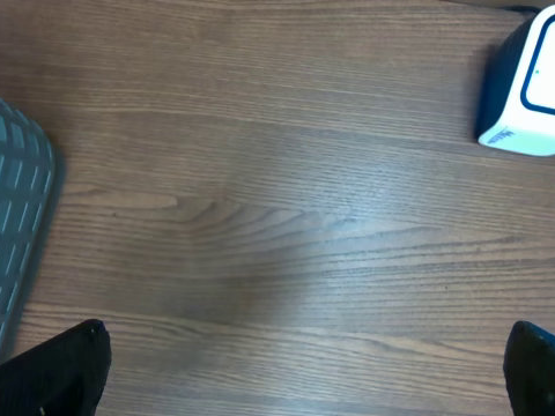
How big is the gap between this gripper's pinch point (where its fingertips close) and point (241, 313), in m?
0.312

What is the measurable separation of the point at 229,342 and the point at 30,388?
0.338 metres

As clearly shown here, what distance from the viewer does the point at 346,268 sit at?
394 mm

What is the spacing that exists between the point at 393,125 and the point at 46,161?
346mm

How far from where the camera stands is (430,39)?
40.6 cm

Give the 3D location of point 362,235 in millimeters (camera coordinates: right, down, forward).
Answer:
(91, 29, 396)

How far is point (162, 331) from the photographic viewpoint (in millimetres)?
395

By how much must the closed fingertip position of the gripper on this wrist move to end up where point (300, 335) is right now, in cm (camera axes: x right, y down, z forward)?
(1.8, 9.9, 29.6)

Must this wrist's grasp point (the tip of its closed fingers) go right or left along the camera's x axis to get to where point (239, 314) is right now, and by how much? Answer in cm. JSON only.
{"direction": "left", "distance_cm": 4.4}

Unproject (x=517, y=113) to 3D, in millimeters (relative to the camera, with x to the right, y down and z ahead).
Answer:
(225, -88, 335)

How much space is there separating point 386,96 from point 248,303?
10.56 inches

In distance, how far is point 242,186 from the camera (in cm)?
40.2

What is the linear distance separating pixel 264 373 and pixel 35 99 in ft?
1.240

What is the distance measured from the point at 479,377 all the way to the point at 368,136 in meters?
0.284

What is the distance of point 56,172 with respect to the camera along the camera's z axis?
40.8 centimetres

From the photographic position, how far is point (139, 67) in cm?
41.4

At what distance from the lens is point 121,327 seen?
0.397 metres

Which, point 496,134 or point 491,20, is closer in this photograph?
point 496,134

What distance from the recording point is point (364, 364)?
38.7 centimetres

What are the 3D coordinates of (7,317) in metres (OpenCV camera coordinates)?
(-0.244, 0.099, 0.355)

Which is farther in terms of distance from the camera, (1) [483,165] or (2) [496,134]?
(1) [483,165]

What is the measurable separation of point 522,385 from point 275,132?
13.95 inches

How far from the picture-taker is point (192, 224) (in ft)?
1.318

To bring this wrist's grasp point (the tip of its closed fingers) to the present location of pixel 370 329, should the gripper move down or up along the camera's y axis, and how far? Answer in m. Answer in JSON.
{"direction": "down", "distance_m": 0.095}
